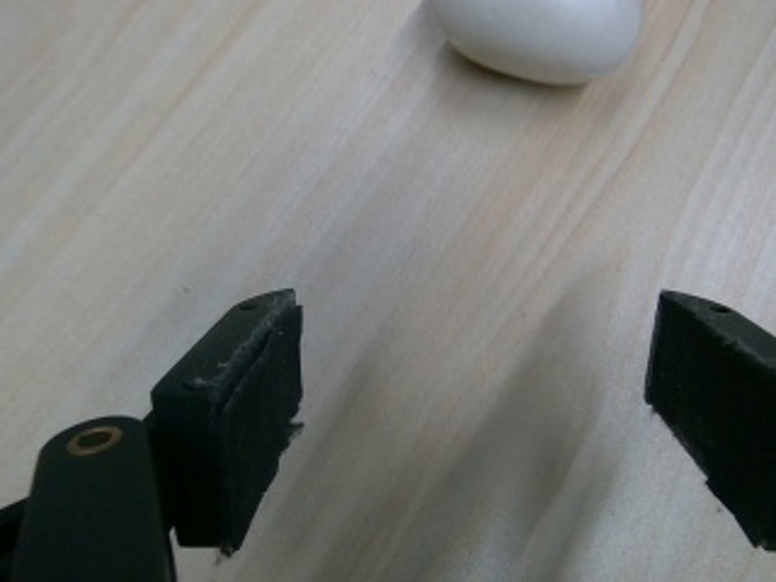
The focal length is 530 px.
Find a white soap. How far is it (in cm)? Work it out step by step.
Position in the image: (549, 42)
Edge pixels: (452, 42), (634, 42)
Size in pixels = 634 − 452 = 182 px
True size ≈ 4.4 cm
Distance from the camera = focal length × true size / size in pixels = 530 × 4.4 / 182 = 12.8 cm
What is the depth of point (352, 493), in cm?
12.3
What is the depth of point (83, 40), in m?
0.147
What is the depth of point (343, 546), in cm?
12.1
